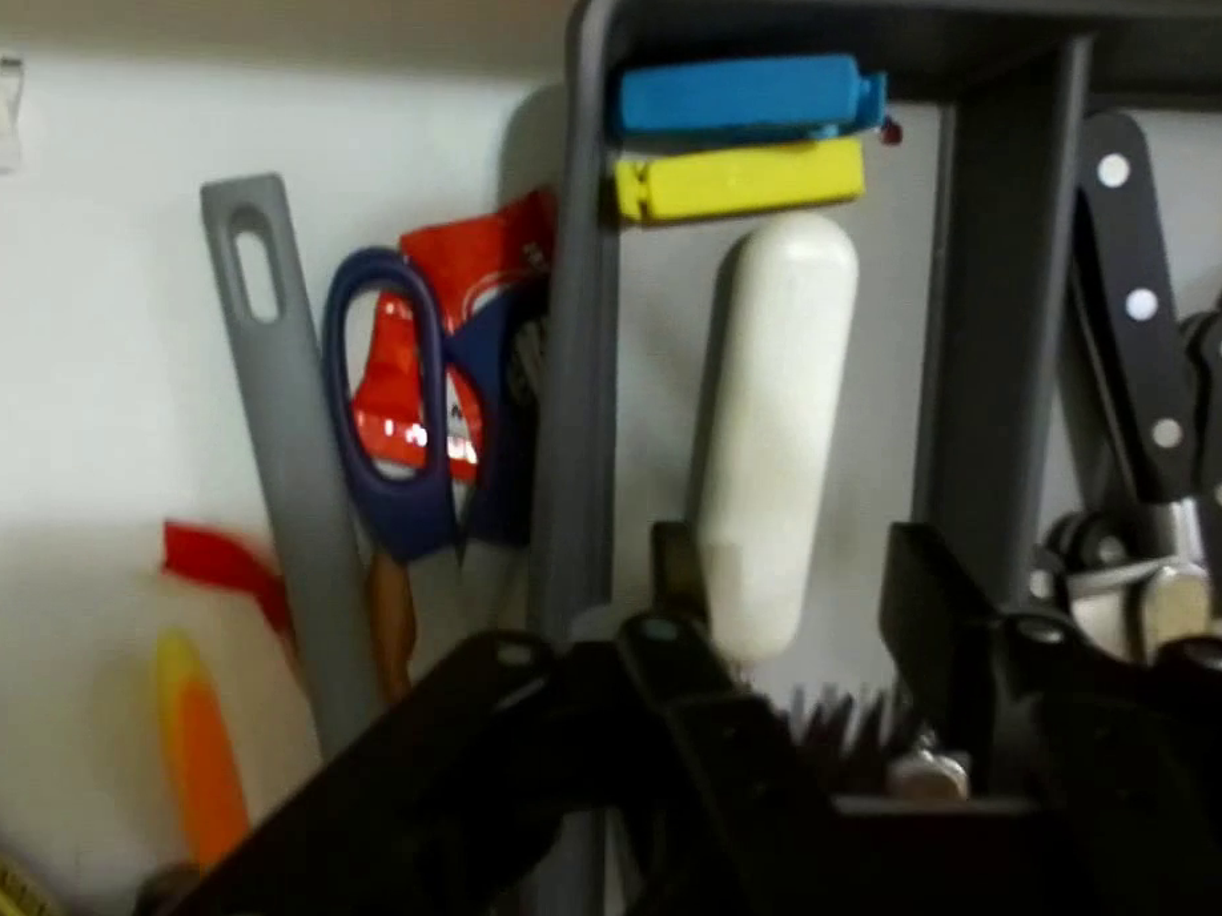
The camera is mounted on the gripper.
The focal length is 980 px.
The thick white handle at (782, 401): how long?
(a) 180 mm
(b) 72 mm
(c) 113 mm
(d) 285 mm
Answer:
(c) 113 mm
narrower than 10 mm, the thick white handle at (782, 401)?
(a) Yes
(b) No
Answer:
(b) No
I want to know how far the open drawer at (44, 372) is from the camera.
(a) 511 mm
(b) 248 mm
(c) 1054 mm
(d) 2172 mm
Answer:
(b) 248 mm
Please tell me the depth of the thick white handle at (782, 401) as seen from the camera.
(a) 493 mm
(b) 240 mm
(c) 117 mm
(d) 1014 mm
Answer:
(b) 240 mm
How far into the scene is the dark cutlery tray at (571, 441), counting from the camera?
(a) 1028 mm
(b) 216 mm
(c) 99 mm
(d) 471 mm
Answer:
(b) 216 mm
